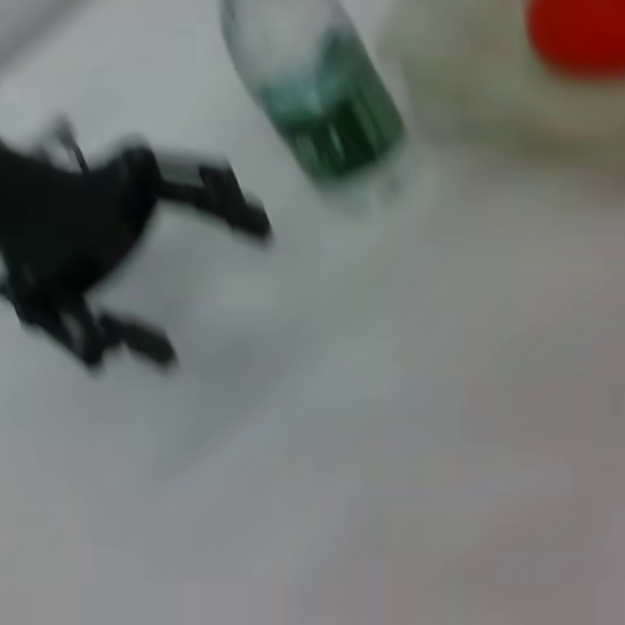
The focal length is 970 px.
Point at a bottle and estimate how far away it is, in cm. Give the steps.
Pixel: (302, 61)
Endpoints: (239, 73), (342, 8)
Size in pixels = sqrt((342 - 239)^2 + (73 - 8)^2) = 122 px
Real size: about 5.6 cm
Depth = focal length * real size / size in pixels = 970 * 5.6 / 122 = 44.5 cm
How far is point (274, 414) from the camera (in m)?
0.463
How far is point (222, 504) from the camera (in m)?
0.445
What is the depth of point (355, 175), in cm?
49.7
